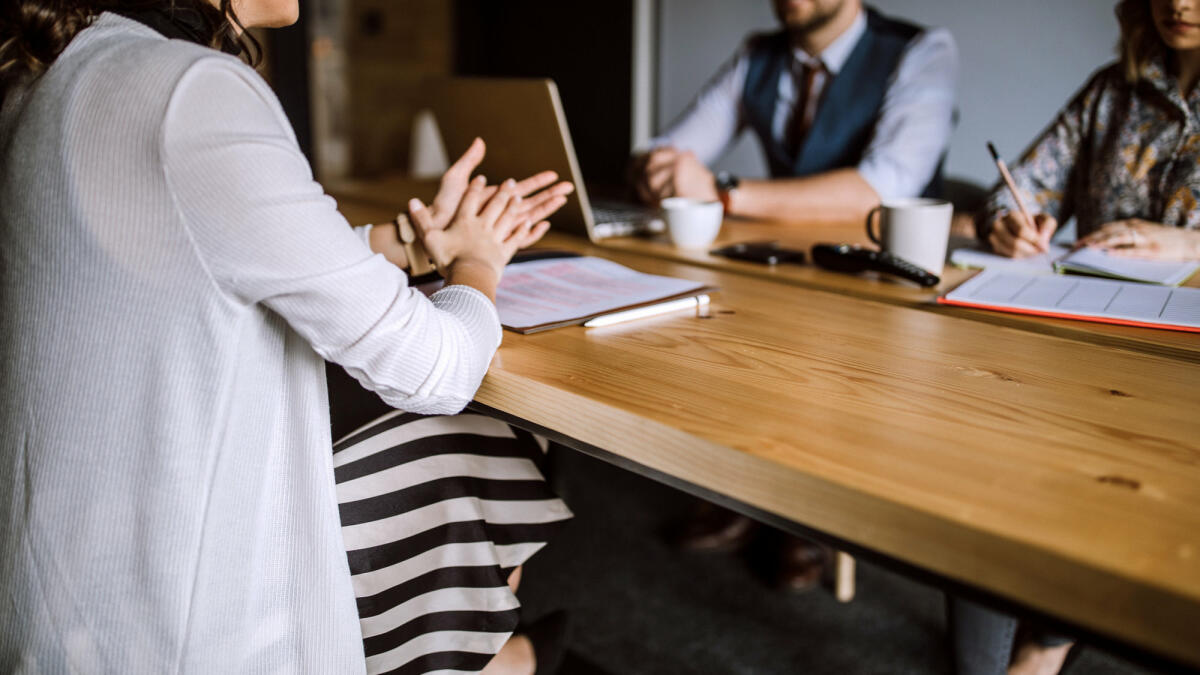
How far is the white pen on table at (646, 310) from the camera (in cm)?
93.9
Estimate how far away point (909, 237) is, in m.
1.137
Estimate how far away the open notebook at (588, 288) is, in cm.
101.5
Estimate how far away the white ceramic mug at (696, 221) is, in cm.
132.0
